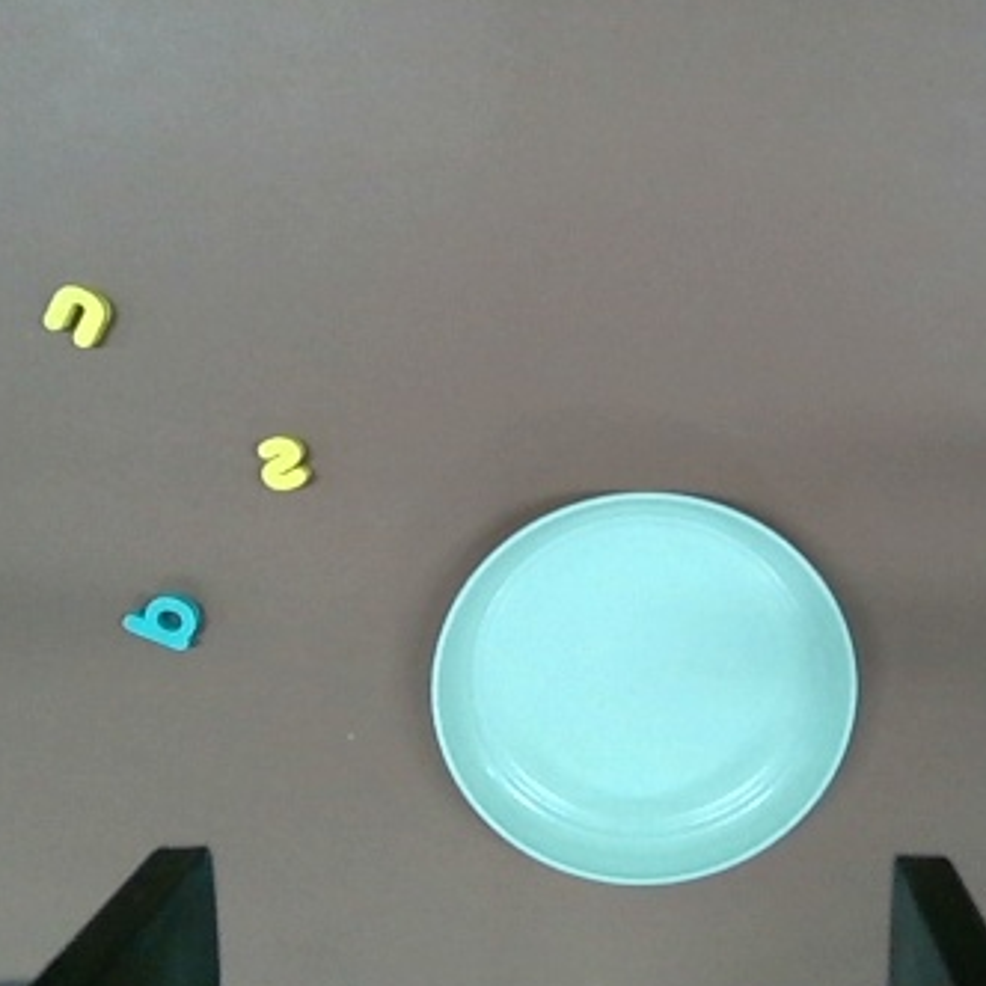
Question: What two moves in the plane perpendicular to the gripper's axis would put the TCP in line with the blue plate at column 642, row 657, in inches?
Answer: right: 0.6, down: 3.1

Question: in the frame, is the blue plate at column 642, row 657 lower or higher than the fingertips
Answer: higher

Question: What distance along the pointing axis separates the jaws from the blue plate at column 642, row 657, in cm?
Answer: 38.6

